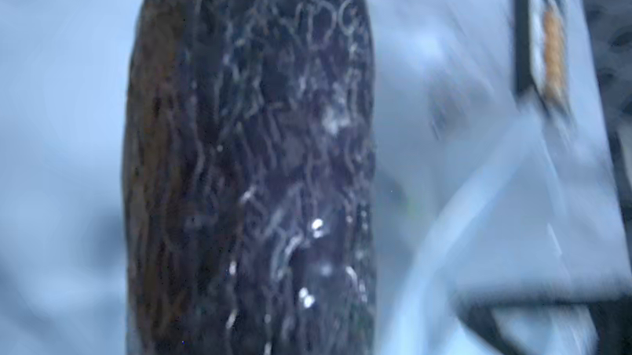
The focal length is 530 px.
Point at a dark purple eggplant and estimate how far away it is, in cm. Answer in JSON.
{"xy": [251, 161], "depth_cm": 7.3}
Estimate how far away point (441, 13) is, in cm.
47.9
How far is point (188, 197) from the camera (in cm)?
7.4
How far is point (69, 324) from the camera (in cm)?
26.4
